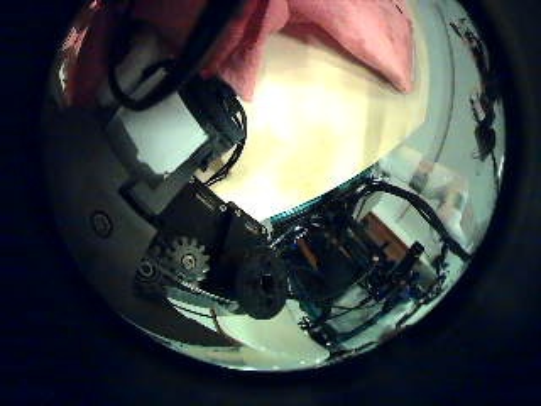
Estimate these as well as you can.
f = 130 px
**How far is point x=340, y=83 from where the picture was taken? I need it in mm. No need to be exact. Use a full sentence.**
From where the picture was taken, point x=340, y=83 is about 120 mm away.

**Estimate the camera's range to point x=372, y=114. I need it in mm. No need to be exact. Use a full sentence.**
The camera's distance to point x=372, y=114 comes out to 158 mm.

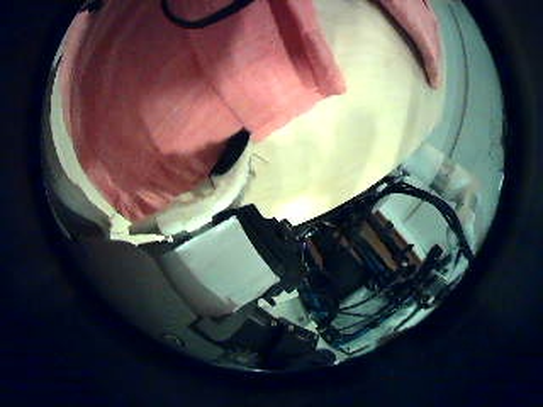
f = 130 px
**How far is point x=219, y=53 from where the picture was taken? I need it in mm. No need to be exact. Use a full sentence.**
From where the picture was taken, point x=219, y=53 is about 41 mm away.

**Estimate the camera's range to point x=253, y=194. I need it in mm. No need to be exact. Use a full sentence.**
The camera's distance to point x=253, y=194 comes out to 78 mm.

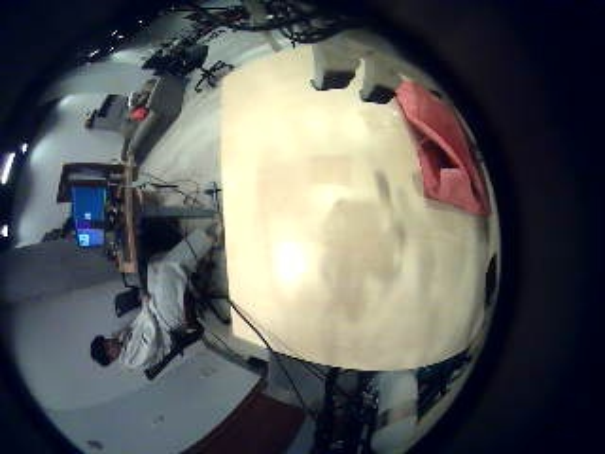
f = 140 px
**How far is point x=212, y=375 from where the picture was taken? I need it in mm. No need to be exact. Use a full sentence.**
From where the picture was taken, point x=212, y=375 is about 1237 mm away.

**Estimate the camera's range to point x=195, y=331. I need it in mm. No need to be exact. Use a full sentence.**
The camera's distance to point x=195, y=331 comes out to 1040 mm.

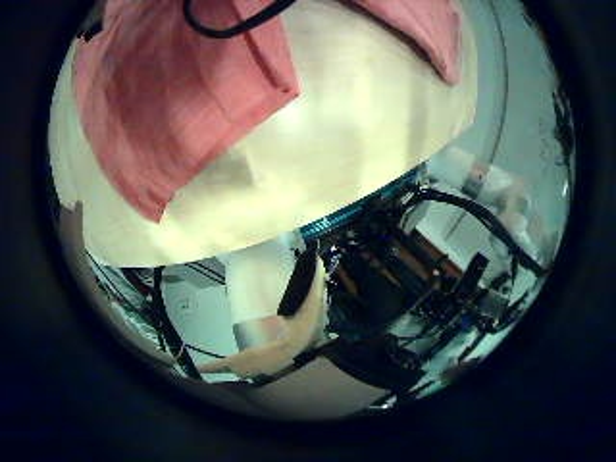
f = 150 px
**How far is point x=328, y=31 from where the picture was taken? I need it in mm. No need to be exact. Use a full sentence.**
From where the picture was taken, point x=328, y=31 is about 84 mm away.

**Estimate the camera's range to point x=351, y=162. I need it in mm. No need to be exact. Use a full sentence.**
The camera's distance to point x=351, y=162 comes out to 143 mm.

